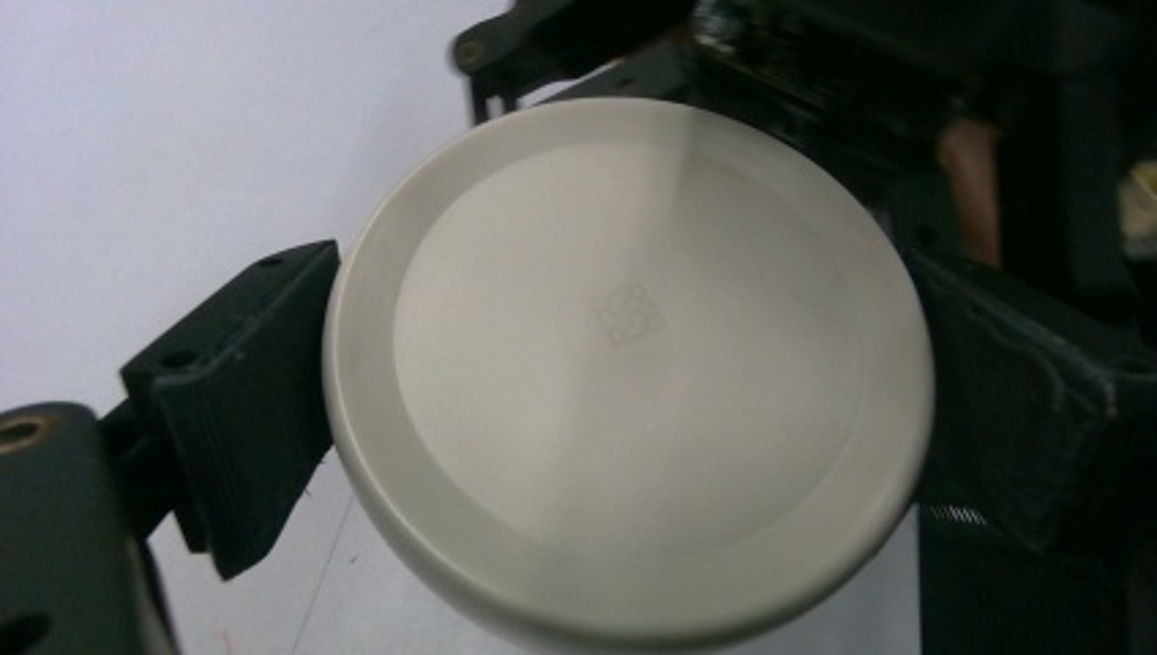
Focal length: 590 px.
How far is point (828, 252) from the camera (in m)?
0.086
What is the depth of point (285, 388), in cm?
7.7
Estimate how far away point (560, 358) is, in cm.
7.9
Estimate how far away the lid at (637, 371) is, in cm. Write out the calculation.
Actual span ≈ 7.9 cm
Opposite edges: (328, 371), (931, 371)
Apparent span = 931 - 328 = 603 px
Depth = focal length × actual span / apparent span = 590 × 7.9 / 603 = 7.7 cm
